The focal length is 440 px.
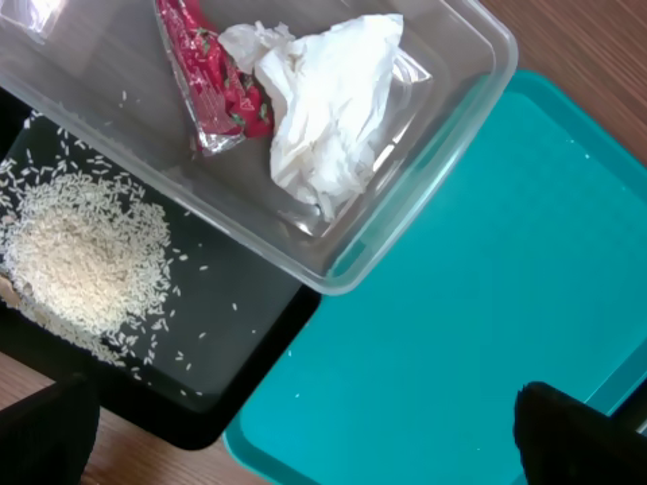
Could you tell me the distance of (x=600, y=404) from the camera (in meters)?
0.425

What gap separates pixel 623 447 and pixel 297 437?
0.378 meters

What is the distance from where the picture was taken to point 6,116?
0.310 meters

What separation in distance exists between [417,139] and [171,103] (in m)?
0.191

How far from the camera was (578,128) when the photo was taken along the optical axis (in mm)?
364

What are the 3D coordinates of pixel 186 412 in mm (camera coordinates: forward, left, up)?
(386, 123, -153)

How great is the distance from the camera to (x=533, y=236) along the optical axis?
1.266 ft

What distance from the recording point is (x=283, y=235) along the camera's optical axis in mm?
355

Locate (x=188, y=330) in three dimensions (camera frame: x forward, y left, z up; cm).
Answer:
(37.4, 11.7, -7.6)

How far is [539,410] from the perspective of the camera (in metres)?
0.088

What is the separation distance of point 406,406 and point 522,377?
11.3 centimetres

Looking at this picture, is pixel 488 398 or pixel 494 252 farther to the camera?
pixel 488 398

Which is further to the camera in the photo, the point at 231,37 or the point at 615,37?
the point at 615,37

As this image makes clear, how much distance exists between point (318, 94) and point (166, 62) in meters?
0.123

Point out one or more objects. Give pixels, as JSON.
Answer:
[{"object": "clear tub", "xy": [485, 49]}]

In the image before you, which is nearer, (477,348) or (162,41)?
(162,41)

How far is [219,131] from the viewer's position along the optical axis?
306 mm

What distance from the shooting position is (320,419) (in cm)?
40.5
